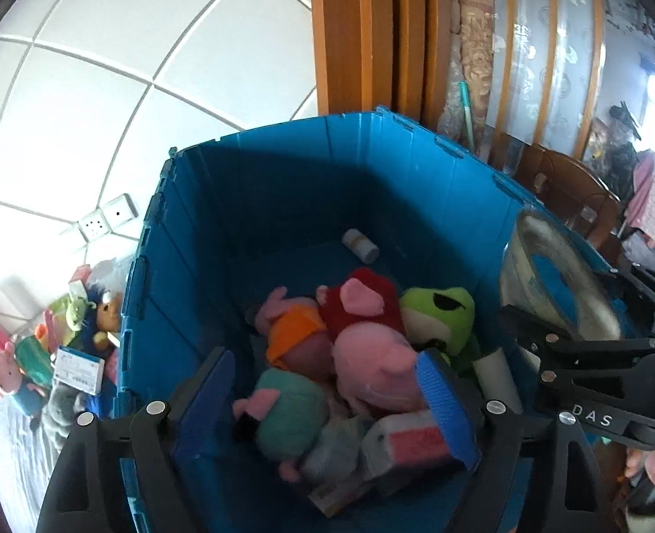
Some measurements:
How far back from the lens is the point at (x=299, y=102)? No need to be exact.
720 mm.
Is it the case that the teal toy at (x=287, y=408) is closer to the camera than the blurred pale box at (x=403, y=444)? Answer yes or no.
No.
Any idea how far the green frog at (x=439, y=314) is from the blue bin at (x=332, y=120)? No need to be exact.
388 mm.
So how much further back is the small white bottle at (x=361, y=243) than the pink pig at (x=376, y=364), then? No need to be exact.
362 mm.
